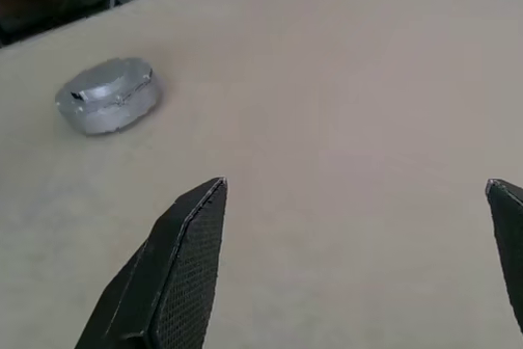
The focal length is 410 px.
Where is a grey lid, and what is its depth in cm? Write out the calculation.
Location: (105, 81)
Edge pixels: (64, 117), (154, 77)
Size in the image = sqrt((154 - 64)**2 + (117 - 77)**2) = 98 px
Physical size ~ 9.2 cm
Distance from the camera = focal length * physical size / size in the image = 410 * 9.2 / 98 = 38.5 cm
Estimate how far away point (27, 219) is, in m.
0.33
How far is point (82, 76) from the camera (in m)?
0.41
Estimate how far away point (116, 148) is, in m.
0.38
